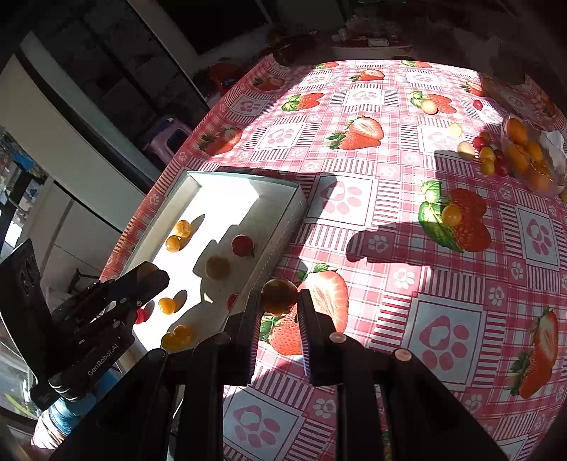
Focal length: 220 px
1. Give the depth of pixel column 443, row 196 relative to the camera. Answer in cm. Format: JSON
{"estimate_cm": 17.3}
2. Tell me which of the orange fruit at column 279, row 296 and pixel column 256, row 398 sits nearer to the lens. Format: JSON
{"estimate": "orange fruit at column 279, row 296"}
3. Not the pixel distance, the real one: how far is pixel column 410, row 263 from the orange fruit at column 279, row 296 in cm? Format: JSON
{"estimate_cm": 12.2}
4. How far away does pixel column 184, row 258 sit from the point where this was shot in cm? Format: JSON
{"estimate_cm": 26.6}
